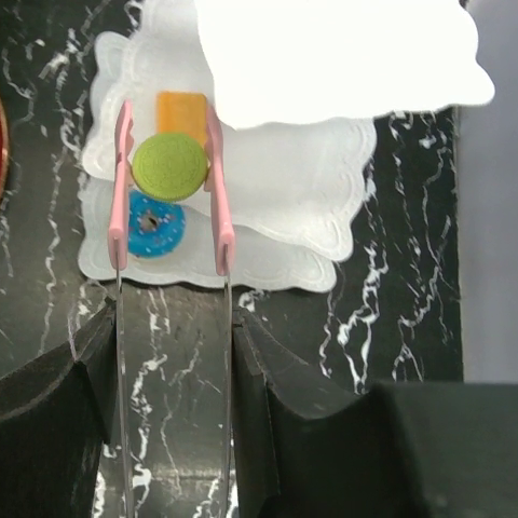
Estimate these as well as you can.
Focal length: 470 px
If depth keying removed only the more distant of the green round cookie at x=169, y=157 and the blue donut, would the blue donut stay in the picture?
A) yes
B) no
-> B)
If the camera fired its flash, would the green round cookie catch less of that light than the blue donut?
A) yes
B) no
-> B)
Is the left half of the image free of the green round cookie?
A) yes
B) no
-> B)
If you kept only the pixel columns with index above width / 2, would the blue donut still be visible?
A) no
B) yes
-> A)
